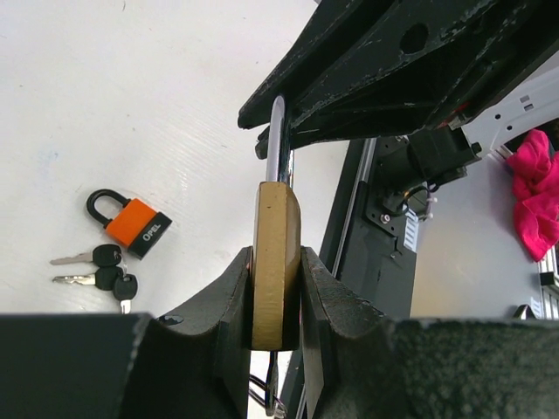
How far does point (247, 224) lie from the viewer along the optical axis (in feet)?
1.30

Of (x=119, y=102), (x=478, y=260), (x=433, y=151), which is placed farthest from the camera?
(x=478, y=260)

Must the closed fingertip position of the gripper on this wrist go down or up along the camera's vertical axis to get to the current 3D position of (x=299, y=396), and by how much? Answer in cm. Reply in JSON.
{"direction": "down", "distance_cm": 1.8}

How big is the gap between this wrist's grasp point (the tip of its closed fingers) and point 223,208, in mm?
246

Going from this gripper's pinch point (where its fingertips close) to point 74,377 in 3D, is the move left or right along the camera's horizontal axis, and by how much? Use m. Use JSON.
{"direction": "left", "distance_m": 0.017}

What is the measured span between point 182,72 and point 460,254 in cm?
53.5

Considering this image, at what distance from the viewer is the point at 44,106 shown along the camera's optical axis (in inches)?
12.53

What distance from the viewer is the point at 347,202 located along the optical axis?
0.50m

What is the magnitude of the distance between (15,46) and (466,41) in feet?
1.27

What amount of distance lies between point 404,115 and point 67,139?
30.6cm

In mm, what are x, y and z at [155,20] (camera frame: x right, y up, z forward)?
(-154, 237, 413)

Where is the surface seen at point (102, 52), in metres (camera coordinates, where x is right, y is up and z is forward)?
(-0.193, 0.174, 0.365)

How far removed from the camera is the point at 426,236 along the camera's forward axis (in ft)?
1.86

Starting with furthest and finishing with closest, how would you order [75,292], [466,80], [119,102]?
[119,102] > [75,292] > [466,80]

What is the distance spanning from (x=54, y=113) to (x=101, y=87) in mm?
55

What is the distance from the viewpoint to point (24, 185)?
291mm

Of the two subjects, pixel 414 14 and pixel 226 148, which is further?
pixel 226 148

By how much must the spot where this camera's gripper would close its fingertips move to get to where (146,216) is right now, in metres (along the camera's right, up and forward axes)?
(-0.124, 0.015, 0.169)

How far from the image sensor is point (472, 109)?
0.490 ft

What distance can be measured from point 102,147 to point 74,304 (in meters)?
0.15

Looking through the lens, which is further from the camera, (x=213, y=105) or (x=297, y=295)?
(x=213, y=105)

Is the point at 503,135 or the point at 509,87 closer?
the point at 509,87

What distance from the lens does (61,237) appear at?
294 mm

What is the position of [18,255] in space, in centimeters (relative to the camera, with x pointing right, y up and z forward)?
(-21.3, -3.3, 27.4)

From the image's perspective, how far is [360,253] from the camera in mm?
474

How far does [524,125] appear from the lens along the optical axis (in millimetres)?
383

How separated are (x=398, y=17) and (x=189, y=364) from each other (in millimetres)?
116
